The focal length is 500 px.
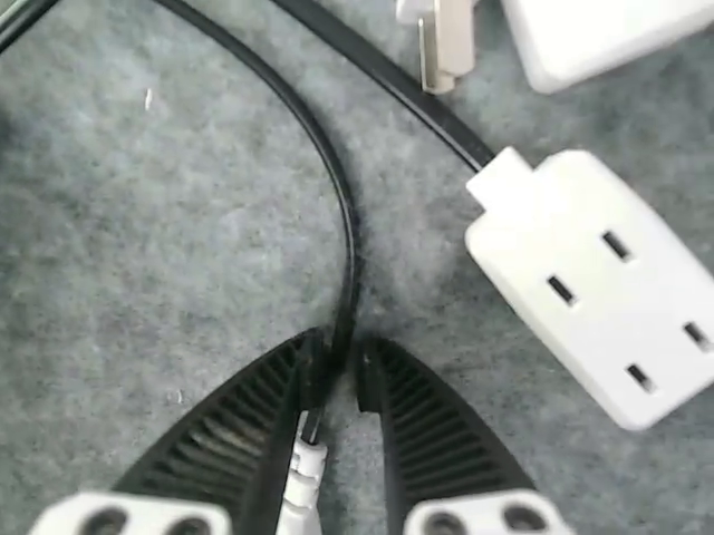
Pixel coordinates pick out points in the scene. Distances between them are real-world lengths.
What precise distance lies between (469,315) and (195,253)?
0.064 meters

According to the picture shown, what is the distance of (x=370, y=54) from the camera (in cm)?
10.0

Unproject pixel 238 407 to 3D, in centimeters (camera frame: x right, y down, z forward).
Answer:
(-2.5, 2.7, 9.6)

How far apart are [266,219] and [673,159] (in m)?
0.085

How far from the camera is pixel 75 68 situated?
4.45 inches

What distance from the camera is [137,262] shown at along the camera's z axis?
12.0 cm

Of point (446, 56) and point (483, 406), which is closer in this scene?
point (446, 56)

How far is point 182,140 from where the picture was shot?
4.44 inches

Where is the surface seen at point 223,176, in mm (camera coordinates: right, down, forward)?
(-32, -21, 113)

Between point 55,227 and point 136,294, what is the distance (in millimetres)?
25

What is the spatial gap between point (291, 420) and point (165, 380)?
0.140ft

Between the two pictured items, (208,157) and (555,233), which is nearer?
(555,233)

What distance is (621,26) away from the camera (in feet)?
0.258

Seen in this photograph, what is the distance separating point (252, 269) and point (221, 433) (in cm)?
3.9

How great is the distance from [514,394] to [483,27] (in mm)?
77

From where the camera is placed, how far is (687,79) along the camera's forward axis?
9.6cm

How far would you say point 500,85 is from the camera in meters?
0.101

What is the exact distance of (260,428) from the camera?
0.092 meters

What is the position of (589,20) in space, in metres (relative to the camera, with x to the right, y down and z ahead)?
(0.035, -0.039, 0.079)

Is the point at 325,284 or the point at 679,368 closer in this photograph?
the point at 679,368

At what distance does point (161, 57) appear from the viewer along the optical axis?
0.360 ft
